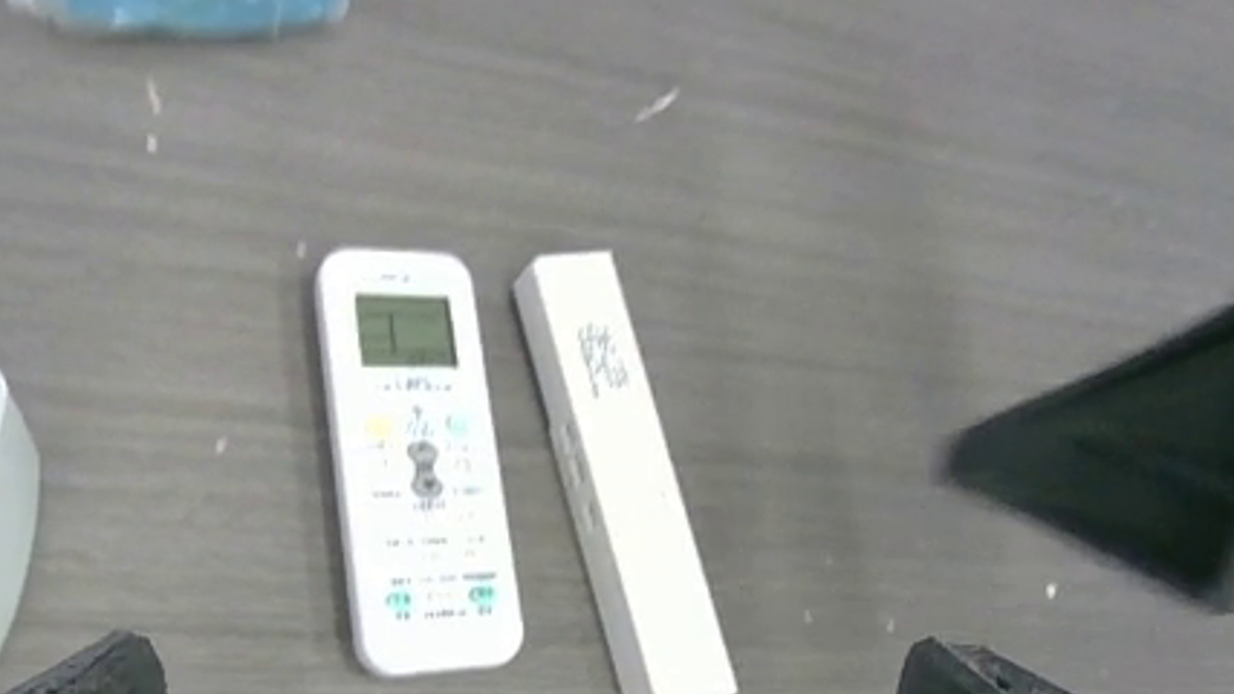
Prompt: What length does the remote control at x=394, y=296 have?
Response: Roughly 5.1 inches

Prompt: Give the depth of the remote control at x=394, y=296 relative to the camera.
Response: Roughly 15.2 inches

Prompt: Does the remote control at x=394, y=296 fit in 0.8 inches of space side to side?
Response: No

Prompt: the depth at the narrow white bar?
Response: Roughly 15.9 inches

